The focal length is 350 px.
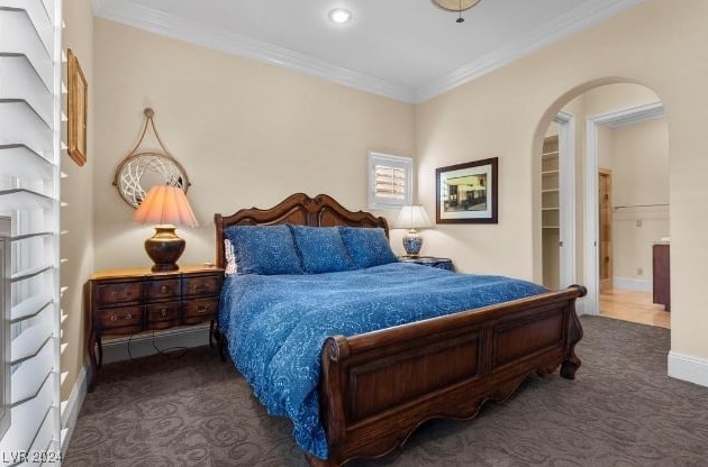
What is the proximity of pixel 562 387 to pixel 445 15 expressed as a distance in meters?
3.11

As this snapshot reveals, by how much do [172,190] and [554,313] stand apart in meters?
2.96

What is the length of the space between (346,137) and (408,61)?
1089 millimetres

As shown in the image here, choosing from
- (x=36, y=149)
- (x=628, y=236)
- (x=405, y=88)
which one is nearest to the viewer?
(x=36, y=149)

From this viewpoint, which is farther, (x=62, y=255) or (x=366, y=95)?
(x=366, y=95)

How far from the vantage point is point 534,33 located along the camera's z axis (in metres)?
3.37

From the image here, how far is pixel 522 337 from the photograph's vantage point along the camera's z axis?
218cm

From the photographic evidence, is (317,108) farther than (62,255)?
Yes

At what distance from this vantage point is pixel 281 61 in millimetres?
3762

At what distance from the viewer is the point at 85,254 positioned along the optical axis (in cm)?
251

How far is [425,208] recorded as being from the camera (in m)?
4.75

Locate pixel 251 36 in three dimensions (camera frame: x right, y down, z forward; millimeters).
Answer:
(-1008, -1936, 3467)

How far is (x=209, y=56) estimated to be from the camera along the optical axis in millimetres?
3389

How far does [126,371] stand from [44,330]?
2.29 meters

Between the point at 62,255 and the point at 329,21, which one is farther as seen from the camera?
the point at 329,21

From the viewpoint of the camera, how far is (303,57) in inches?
151

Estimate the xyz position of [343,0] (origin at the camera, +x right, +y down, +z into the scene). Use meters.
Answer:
(-0.09, -1.92, 2.90)

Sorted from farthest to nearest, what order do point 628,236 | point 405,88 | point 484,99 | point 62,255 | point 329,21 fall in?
1. point 628,236
2. point 405,88
3. point 484,99
4. point 329,21
5. point 62,255

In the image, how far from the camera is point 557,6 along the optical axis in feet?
9.83

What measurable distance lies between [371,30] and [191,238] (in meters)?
2.58

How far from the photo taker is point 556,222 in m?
4.61

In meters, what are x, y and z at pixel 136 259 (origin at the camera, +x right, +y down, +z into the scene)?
(-1.88, 0.23, 3.06)

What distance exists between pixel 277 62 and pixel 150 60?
120 cm
